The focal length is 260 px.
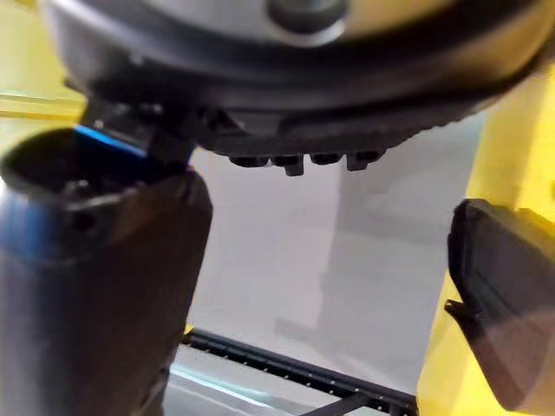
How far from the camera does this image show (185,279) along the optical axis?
0.236 feet

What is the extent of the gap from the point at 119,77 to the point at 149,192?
24mm

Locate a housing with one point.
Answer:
(503, 294)

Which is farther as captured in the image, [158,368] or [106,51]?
[158,368]

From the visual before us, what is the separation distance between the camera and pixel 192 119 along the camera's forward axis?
0.196 feet

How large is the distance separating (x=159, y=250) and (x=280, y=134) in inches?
1.60

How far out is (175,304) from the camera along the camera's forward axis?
7.1 cm

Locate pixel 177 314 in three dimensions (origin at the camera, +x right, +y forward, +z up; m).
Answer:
(-0.030, 0.073, -0.028)

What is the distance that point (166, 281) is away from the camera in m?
0.065

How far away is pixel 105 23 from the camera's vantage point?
1.78 inches

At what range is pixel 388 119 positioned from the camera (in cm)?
6.2

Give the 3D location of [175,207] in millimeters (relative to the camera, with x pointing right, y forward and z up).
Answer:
(-25, 61, 2)

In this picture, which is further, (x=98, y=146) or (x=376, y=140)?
(x=376, y=140)

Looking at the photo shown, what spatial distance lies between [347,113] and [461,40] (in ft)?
0.077

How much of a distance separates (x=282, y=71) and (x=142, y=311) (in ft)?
0.199

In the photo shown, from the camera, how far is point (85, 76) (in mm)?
54

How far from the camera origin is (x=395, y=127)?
66 millimetres
